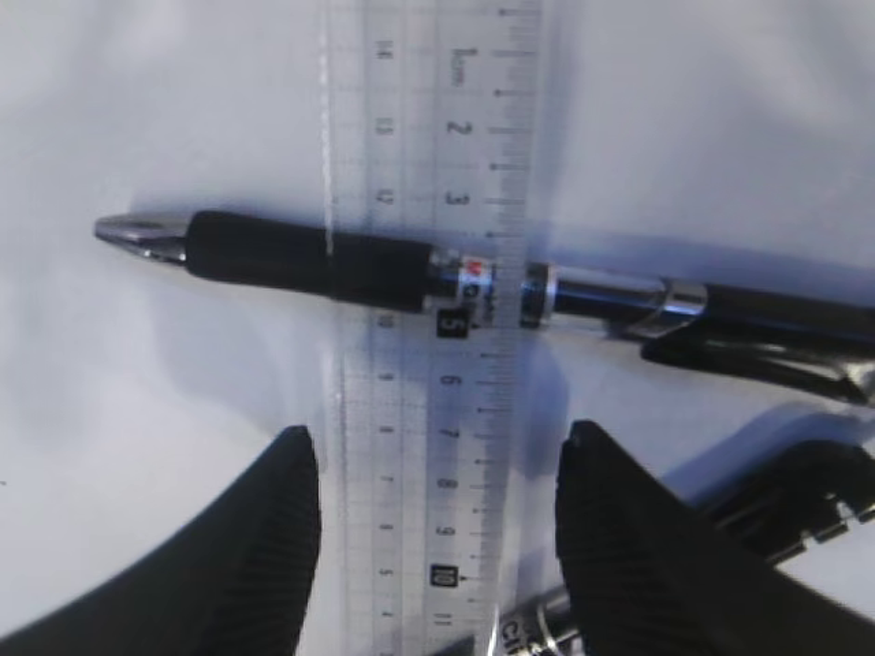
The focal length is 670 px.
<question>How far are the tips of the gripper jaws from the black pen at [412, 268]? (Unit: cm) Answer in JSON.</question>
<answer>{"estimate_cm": 3.4}</answer>
